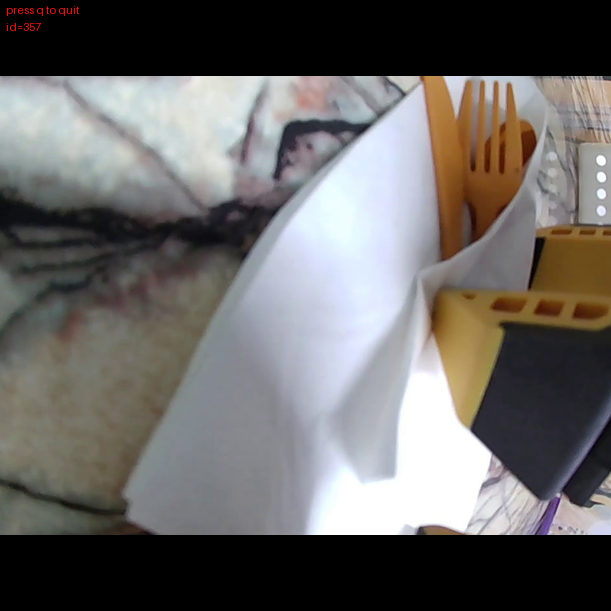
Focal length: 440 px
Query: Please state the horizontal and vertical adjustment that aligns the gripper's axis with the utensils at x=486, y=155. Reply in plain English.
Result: About 53 millimetres right and 74 millimetres up.
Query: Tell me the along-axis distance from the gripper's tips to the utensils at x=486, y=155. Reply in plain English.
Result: The utensils at x=486, y=155 is 78 millimetres ahead.
